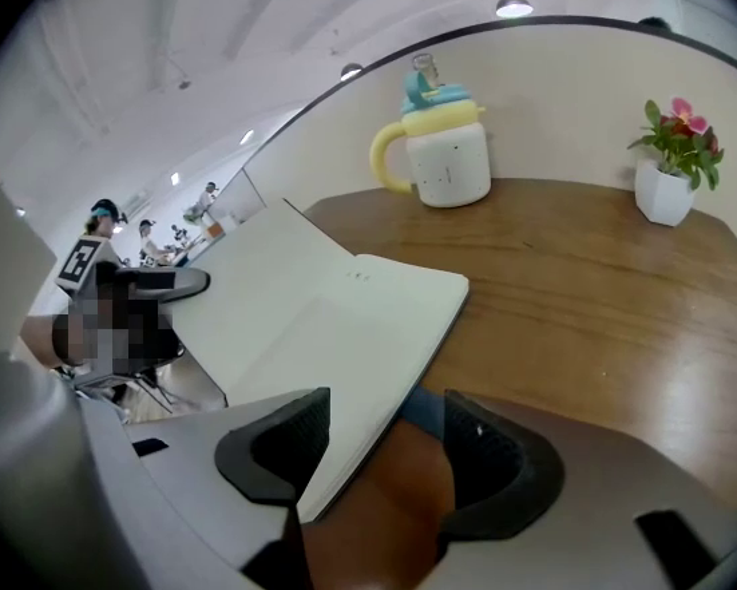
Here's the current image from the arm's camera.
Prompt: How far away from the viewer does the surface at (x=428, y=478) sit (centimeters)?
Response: 9 cm.

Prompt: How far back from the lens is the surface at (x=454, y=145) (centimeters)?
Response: 20 cm.

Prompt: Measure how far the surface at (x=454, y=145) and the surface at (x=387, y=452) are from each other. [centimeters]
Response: 31 cm.

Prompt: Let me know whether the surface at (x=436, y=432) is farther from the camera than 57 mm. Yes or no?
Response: Yes.

